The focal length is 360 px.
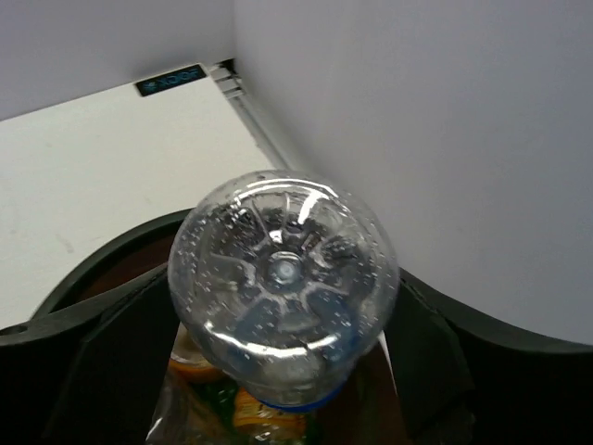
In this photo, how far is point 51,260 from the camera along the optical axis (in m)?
0.419

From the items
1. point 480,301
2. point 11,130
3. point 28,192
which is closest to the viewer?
point 480,301

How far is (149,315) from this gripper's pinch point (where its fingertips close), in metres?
0.057

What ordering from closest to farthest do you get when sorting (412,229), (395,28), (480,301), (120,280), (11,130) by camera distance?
(120,280) < (395,28) < (480,301) < (412,229) < (11,130)

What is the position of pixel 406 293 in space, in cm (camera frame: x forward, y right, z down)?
(10.8, 3.2, 1.9)

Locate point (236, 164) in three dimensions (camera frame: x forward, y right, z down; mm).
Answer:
(512, -85, -89)

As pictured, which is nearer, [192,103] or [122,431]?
[122,431]

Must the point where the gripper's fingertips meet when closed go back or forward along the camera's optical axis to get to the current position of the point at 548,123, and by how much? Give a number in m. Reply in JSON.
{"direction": "forward", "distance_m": 0.086}

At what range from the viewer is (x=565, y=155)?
0.235m

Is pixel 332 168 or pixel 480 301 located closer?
pixel 480 301

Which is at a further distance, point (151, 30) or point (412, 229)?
point (151, 30)

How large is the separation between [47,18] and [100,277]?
428mm

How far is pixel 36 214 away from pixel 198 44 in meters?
0.343

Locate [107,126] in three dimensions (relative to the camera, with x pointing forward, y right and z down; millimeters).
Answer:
(514, -270, -145)

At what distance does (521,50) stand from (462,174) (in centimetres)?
10.7

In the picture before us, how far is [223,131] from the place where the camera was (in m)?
0.536

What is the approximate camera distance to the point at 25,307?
393 millimetres

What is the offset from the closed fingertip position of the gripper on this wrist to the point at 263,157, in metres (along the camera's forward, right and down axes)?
(0.374, -0.041, -0.119)

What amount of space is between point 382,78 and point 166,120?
33.2 cm

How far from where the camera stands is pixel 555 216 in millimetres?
258

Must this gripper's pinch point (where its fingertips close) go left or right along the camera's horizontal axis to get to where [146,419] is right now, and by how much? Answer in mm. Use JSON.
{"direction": "left", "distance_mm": 38}

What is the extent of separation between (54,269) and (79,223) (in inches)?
2.40

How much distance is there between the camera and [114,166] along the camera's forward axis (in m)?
0.486

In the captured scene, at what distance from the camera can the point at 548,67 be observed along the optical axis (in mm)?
221

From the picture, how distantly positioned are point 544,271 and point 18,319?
1.674 feet

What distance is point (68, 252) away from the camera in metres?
0.425

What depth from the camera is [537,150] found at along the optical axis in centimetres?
24.9
